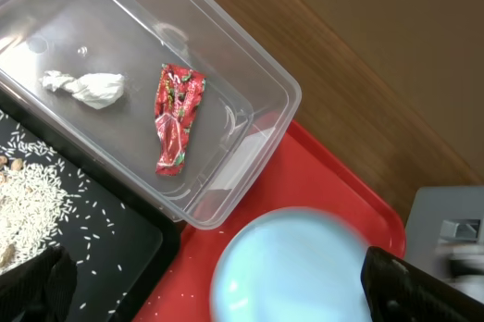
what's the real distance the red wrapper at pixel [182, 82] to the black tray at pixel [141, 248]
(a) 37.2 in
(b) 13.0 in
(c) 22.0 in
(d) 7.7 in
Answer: d
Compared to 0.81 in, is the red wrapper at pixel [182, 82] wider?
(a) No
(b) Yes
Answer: b
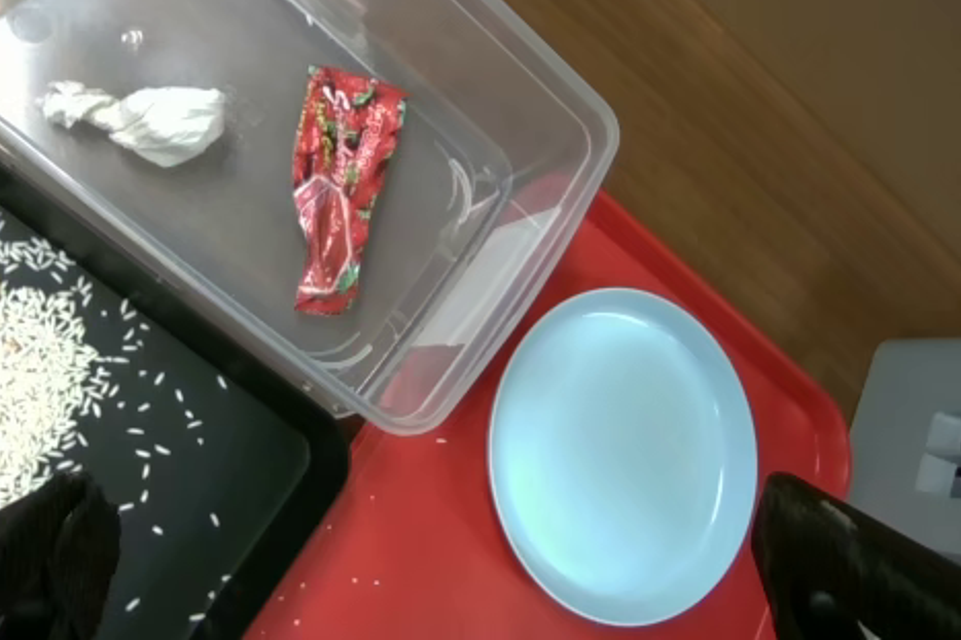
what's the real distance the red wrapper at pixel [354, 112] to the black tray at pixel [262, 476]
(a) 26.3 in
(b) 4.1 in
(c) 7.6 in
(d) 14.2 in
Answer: c
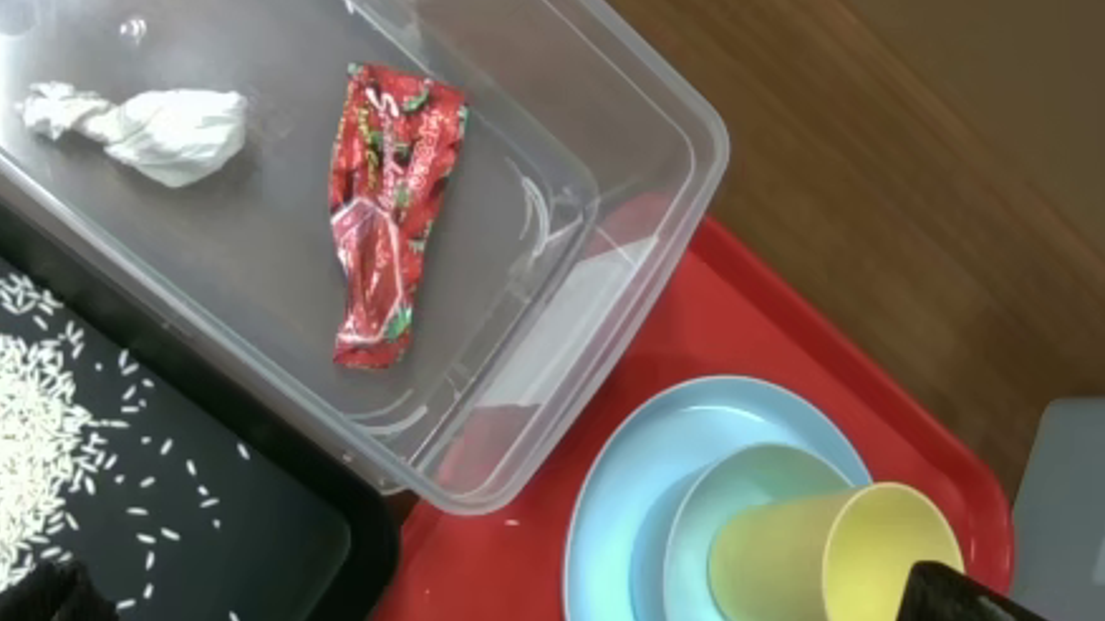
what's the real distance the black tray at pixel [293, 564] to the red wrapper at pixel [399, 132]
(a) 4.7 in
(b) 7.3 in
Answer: b
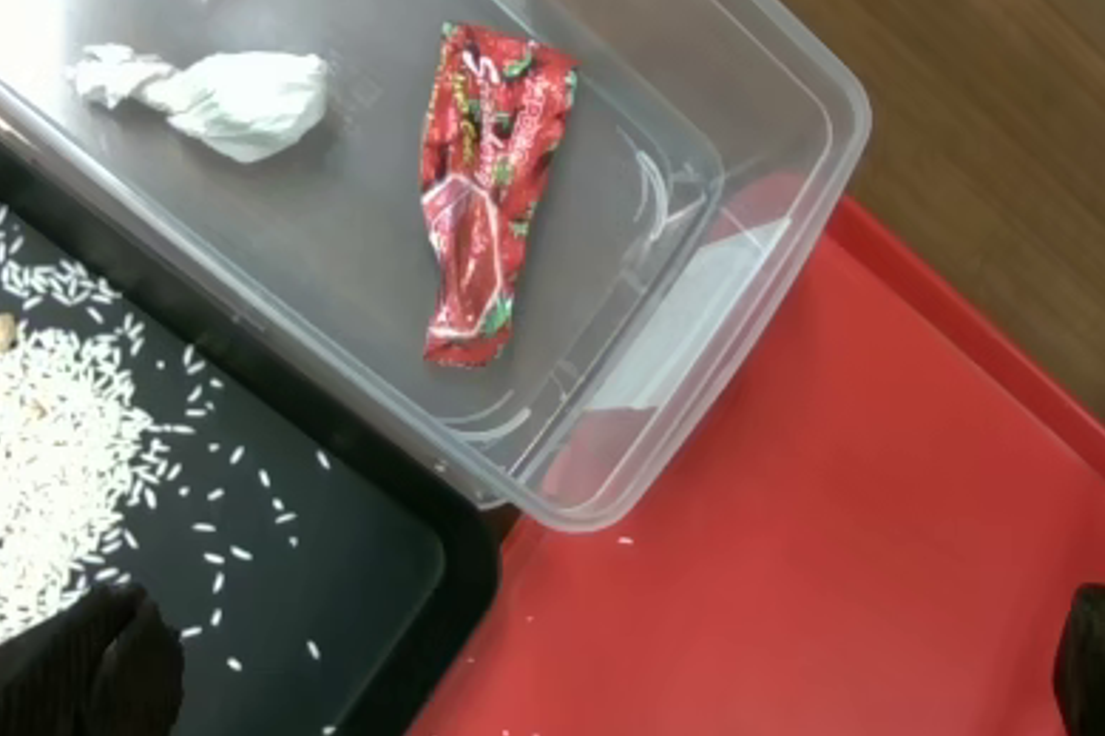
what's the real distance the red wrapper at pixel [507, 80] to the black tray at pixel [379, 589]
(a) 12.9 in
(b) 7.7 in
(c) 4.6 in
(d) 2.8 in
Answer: b
